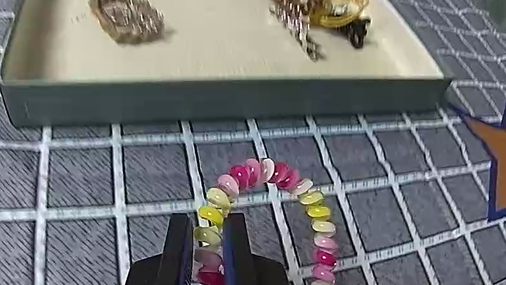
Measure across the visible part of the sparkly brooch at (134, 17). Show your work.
Real size ≈ 5.0 cm
Edge pixels: (94, 15), (164, 19)
Size in the image = √((164 − 94)² + (19 − 15)²) = 70 px
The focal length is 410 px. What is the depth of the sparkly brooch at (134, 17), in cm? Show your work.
Depth = focal length × real size ÷ size in the image = 410 × 5.0 ÷ 70 = 29.3 cm
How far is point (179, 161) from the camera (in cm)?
21.6
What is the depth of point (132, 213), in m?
0.19
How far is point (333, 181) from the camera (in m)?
0.22
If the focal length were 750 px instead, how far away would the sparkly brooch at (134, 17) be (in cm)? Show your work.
Depth = focal length × real size ÷ size in the image = 750 × 5.0 ÷ 70 = 53.6 cm
